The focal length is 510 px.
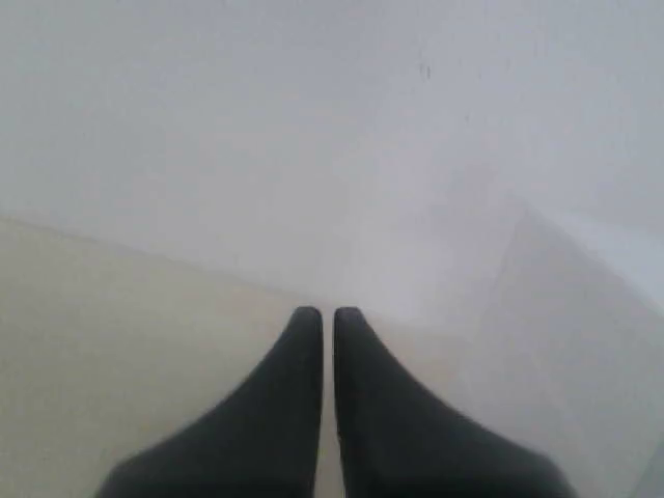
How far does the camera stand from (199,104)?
530 millimetres

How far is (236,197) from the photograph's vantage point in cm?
56.0

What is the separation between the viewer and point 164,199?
0.573 meters

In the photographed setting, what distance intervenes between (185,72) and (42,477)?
0.372 m

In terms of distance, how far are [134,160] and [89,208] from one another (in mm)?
84

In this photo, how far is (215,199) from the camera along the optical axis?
565 millimetres

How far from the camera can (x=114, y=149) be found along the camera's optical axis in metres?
0.560

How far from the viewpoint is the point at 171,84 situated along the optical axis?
1.727 feet

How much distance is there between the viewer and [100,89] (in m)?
0.539

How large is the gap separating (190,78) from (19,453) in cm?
35.7

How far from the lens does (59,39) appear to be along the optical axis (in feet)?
1.726

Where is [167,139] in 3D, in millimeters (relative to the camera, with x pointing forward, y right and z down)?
(548, -174, -92)

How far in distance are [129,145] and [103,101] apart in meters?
0.051

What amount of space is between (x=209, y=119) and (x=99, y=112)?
121 millimetres

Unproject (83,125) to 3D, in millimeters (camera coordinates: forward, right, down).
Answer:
(555, -266, -109)

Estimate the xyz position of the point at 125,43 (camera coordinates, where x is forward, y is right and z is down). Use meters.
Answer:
(0.519, -0.206, -0.184)

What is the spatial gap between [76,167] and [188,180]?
0.421 feet

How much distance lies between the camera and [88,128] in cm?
55.5
